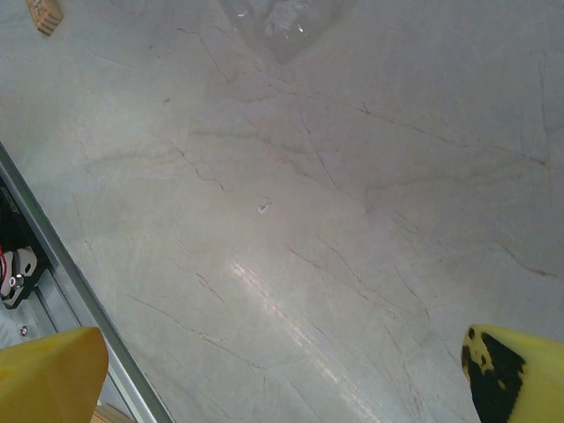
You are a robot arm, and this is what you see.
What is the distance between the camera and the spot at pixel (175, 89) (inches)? 11.8 inches
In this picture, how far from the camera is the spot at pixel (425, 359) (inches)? 7.5 inches
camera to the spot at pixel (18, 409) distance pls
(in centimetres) 6.4 centimetres
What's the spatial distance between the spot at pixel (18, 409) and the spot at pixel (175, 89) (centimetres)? 27.6 centimetres
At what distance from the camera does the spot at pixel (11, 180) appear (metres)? 0.400 metres
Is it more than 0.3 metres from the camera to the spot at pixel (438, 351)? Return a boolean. false
